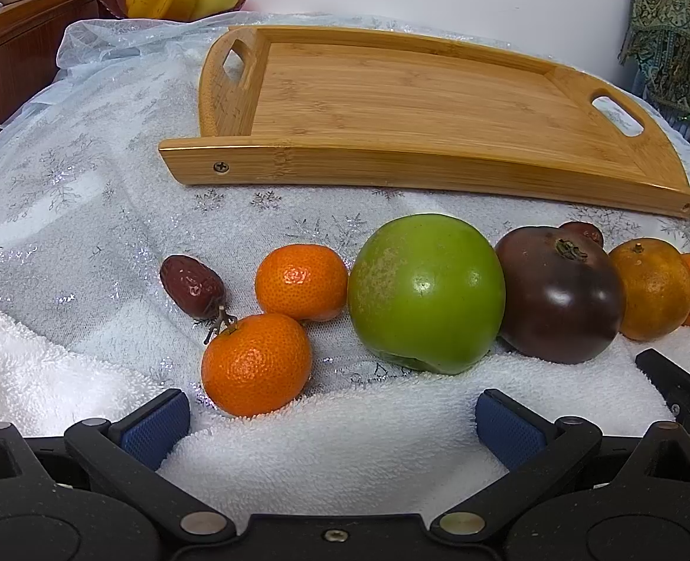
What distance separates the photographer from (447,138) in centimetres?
27.0

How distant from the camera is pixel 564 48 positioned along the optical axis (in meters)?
0.688

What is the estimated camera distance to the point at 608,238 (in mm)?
236

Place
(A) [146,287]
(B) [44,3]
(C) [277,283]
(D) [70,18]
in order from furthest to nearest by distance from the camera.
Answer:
1. (D) [70,18]
2. (B) [44,3]
3. (A) [146,287]
4. (C) [277,283]

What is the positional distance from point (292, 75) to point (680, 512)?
355 mm

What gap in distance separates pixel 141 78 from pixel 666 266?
41.3 cm

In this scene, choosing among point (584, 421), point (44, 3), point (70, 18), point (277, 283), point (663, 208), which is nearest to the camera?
point (584, 421)

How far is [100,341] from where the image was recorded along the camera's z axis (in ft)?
0.524

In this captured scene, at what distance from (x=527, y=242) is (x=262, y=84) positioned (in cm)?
23.4

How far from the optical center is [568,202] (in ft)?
0.831

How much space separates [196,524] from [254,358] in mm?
79

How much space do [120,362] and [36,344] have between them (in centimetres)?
3.9

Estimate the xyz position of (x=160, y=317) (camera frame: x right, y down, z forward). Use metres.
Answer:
(-0.076, 0.015, 0.170)

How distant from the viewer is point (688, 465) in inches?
2.53

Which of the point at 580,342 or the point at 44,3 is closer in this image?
the point at 580,342

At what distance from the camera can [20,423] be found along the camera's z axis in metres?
0.117

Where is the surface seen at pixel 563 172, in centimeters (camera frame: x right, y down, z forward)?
(12.8, -6.3, 23.0)

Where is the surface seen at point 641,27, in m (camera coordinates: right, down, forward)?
(0.542, -0.462, 0.565)

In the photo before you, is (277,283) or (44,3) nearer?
(277,283)

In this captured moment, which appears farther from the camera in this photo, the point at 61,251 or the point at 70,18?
the point at 70,18

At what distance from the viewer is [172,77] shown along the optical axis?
0.330 metres

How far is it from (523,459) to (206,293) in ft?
0.411

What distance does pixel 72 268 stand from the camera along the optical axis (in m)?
0.183
